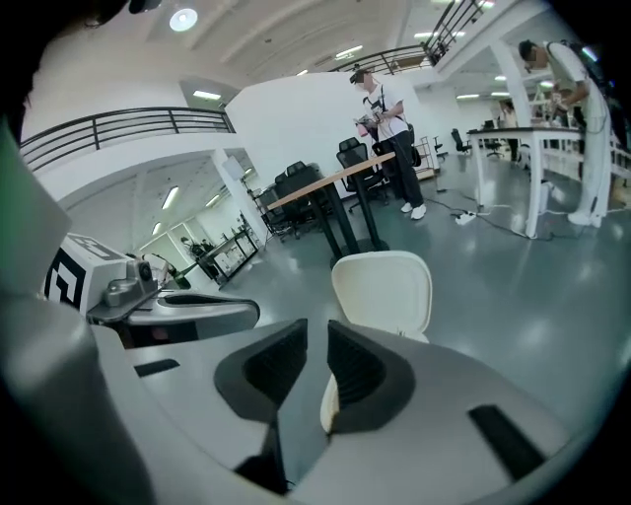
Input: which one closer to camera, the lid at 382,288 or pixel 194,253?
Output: the lid at 382,288
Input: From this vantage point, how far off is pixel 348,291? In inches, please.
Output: 12.3 in
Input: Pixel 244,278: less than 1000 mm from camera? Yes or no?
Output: no
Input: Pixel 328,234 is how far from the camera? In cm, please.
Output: 138.5 cm
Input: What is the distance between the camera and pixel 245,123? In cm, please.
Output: 271.4 cm
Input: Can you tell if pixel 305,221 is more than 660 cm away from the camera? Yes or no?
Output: no
